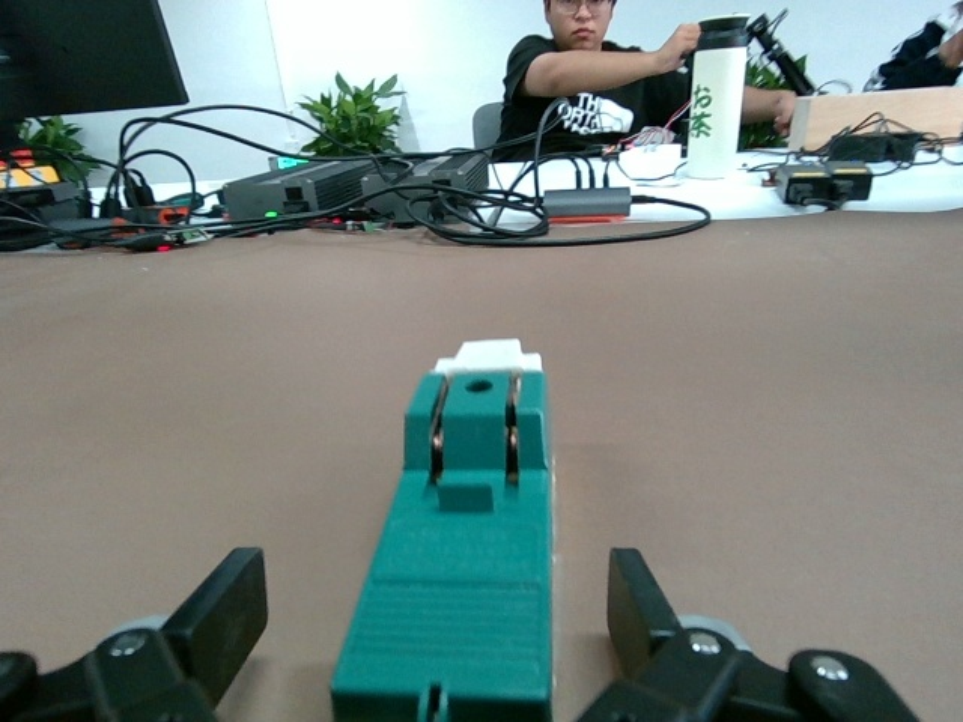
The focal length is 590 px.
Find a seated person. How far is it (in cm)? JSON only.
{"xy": [602, 77], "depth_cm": 142.2}
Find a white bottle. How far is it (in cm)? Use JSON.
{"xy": [718, 91], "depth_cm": 83.5}
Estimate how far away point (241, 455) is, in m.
0.25
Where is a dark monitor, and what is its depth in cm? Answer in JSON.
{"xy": [83, 51], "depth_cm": 72.4}
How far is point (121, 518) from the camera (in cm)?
21.5
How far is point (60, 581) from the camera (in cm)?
18.7
